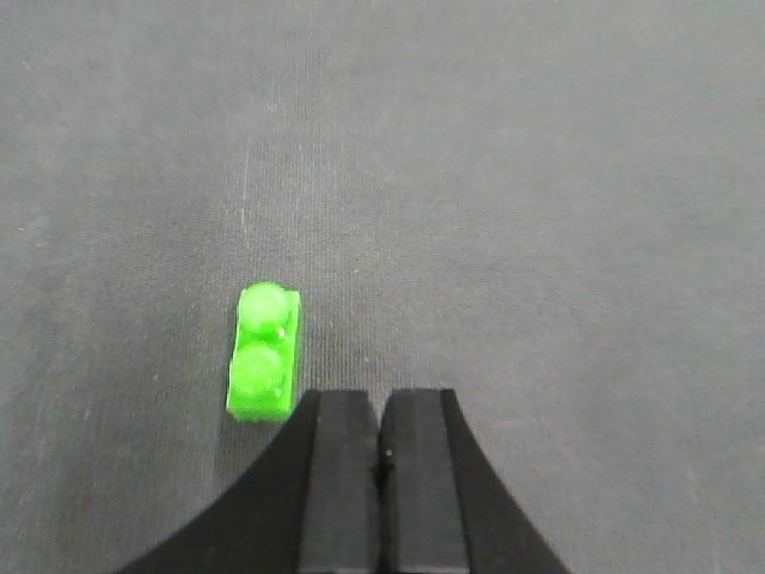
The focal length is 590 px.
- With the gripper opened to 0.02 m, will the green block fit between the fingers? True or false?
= False
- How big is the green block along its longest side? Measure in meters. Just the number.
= 0.071
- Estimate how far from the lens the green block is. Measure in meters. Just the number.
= 0.297
